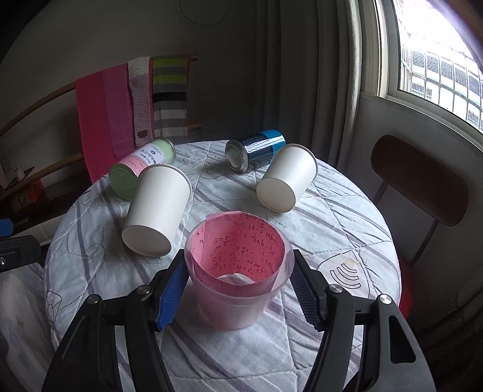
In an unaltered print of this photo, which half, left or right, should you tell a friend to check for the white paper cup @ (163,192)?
left

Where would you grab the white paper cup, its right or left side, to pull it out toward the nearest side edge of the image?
left

